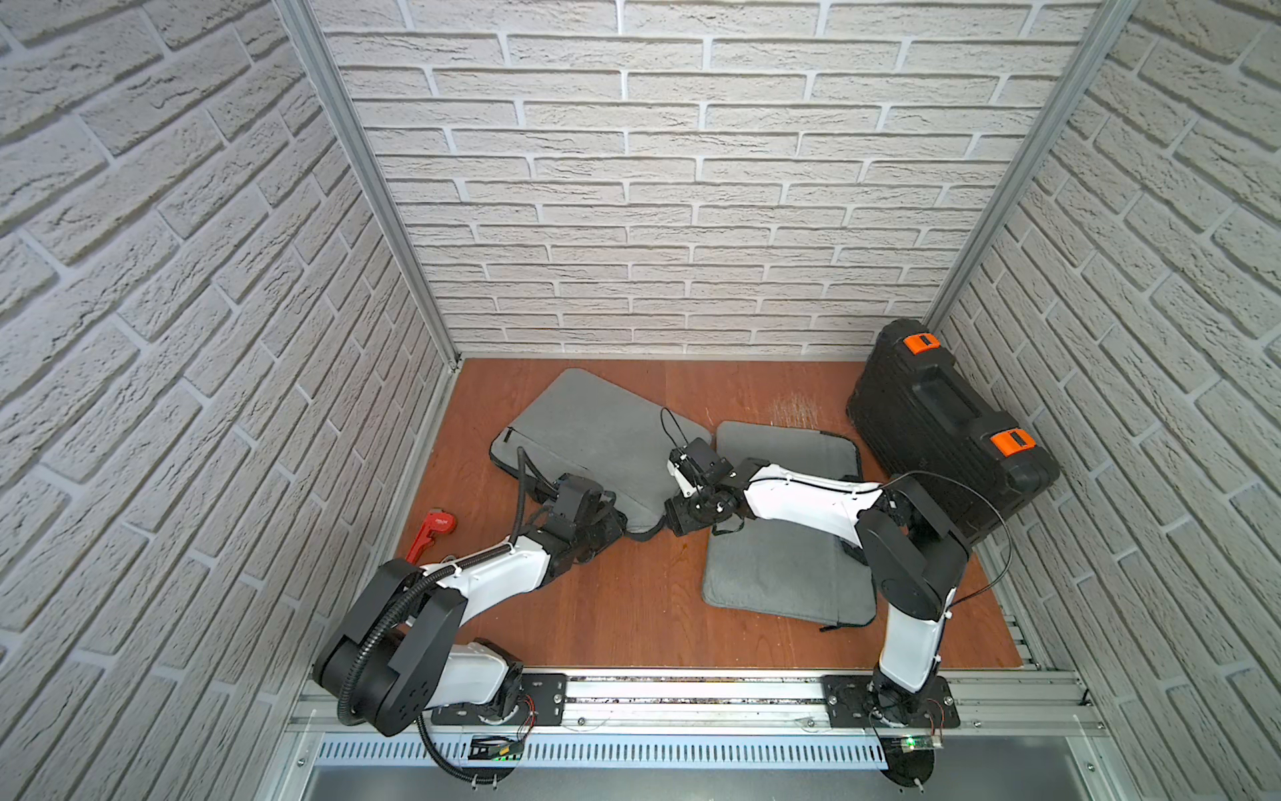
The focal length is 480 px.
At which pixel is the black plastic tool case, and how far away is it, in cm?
(916, 414), 87.7 cm
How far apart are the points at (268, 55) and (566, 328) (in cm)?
68.7
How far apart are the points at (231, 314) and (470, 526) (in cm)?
51.4
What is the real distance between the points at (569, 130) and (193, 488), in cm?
76.0
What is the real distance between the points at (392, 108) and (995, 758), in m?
1.412
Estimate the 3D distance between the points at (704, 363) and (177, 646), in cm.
102.5
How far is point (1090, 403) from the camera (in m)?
0.749
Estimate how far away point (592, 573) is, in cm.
88.7
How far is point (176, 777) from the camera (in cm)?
56.2
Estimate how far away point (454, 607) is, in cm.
44.4
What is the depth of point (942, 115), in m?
0.835
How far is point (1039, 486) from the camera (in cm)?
70.4
